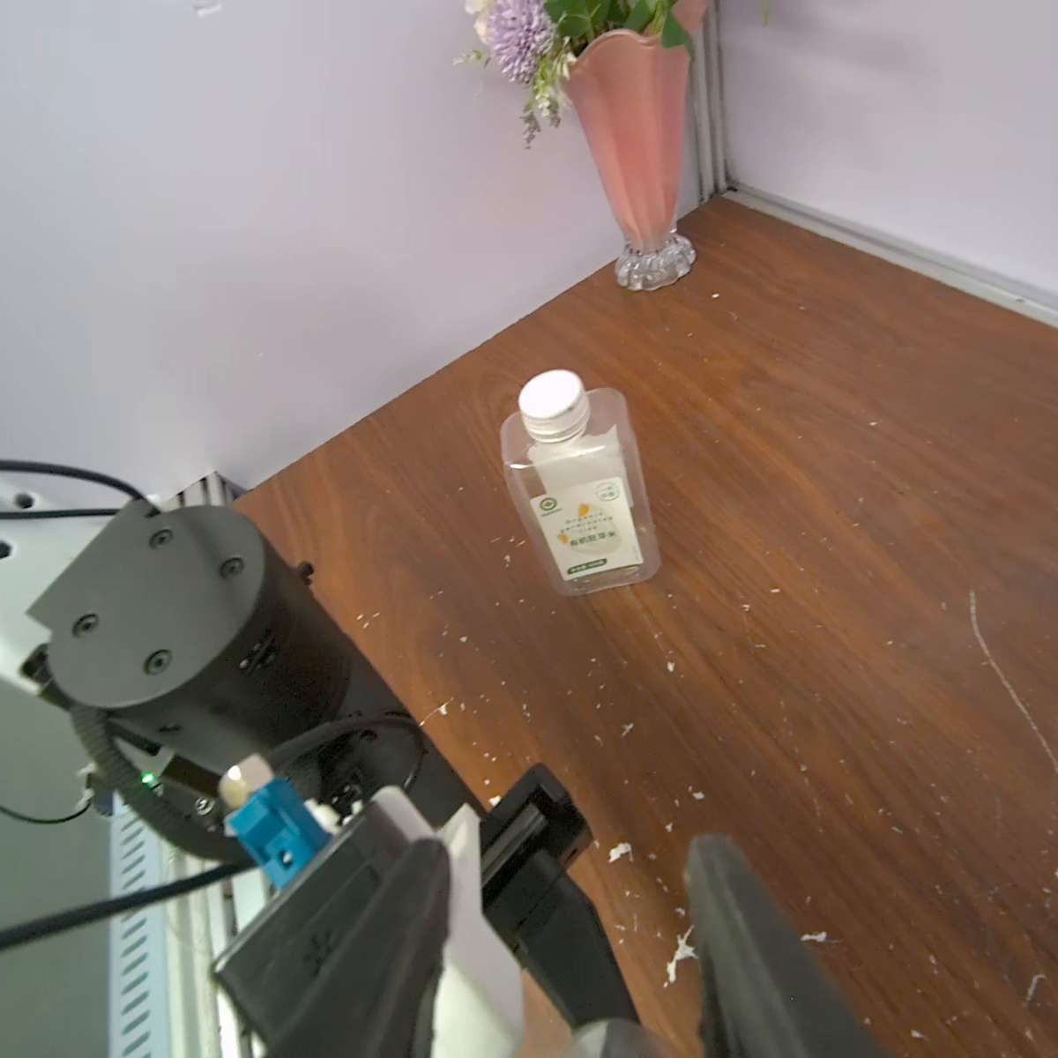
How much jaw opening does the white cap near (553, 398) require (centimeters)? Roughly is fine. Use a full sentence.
The white cap near (553, 398) is approximately 4 centimeters in width.
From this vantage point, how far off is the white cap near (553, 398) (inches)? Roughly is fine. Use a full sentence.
The distance between the lens and the white cap near (553, 398) is 13 inches.
